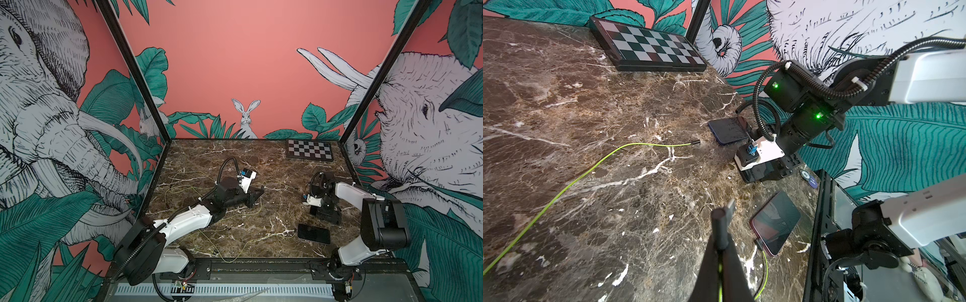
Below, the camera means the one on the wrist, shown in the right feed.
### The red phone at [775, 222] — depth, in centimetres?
Close to 35.8 cm.

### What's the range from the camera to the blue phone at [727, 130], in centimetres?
Estimated at 45.7 cm.

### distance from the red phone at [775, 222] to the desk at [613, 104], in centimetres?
approx 39.3 cm

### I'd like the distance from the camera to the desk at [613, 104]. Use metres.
0.323 m from the camera.

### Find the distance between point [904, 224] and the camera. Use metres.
It's about 0.269 m away.

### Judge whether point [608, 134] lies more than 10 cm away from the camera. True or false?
True

